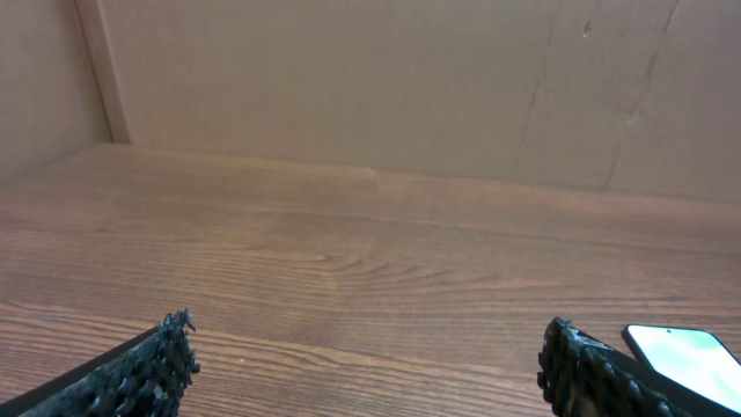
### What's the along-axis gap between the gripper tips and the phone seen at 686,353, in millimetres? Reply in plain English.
Something like 150 millimeters.

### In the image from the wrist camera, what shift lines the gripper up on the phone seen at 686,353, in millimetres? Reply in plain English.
It needs 256 millimeters to the right and 166 millimeters down.

